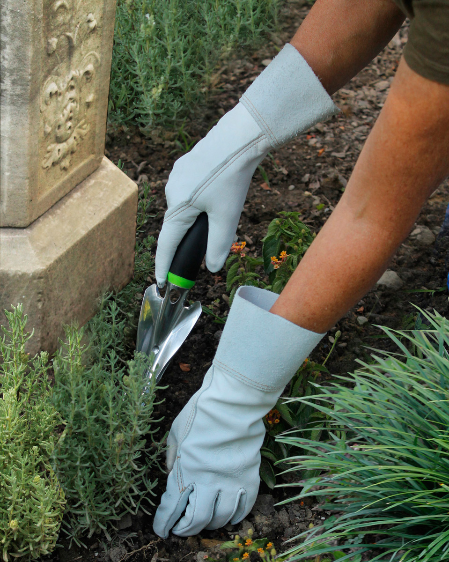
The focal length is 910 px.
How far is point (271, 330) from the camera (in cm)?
93.4
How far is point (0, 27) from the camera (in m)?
0.93
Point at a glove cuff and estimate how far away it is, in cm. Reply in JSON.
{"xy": [261, 342], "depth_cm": 93.9}
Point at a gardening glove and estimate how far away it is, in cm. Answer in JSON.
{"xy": [229, 418], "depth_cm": 97.4}
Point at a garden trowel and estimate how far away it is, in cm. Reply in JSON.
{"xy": [171, 306], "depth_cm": 113.5}
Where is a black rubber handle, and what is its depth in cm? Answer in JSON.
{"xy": [191, 250], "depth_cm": 109.0}
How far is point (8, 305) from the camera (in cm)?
105.6
